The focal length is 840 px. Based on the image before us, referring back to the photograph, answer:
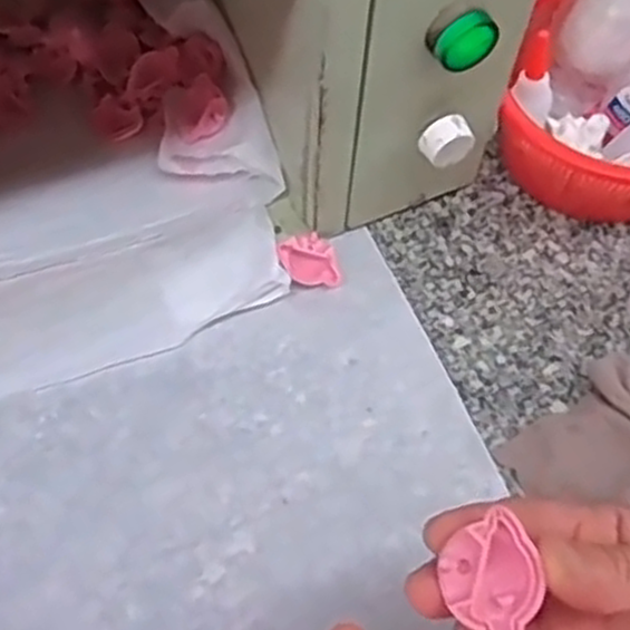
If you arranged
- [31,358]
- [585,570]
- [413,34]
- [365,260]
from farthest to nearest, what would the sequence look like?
[365,260] > [31,358] > [413,34] > [585,570]

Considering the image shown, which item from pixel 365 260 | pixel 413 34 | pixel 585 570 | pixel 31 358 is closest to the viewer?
pixel 585 570

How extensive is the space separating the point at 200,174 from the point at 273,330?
0.10m

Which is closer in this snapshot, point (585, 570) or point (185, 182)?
point (585, 570)

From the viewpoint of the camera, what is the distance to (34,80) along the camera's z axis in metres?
0.49

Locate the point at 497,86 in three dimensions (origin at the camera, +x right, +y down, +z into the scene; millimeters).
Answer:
(92, -117, 432)

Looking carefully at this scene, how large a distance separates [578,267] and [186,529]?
10.13 inches

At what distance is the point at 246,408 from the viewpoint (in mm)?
429

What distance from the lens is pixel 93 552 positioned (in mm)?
390

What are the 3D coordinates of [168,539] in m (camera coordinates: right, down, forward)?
(-0.069, 0.105, 0.396)

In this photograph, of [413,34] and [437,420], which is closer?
[413,34]

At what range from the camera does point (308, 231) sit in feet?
1.54

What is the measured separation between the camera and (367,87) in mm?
381

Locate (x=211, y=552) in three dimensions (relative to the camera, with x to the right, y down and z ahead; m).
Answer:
(-0.049, 0.110, 0.396)

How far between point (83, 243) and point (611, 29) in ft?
1.03

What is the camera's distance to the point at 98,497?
402mm

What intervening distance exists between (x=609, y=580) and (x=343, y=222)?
0.867ft

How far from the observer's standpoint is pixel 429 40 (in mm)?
367

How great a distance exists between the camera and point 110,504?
0.40 m

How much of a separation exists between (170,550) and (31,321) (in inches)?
5.50

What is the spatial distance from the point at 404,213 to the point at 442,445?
14.1cm

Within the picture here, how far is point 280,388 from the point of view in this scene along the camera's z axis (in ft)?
1.44

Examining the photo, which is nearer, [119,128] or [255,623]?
[255,623]
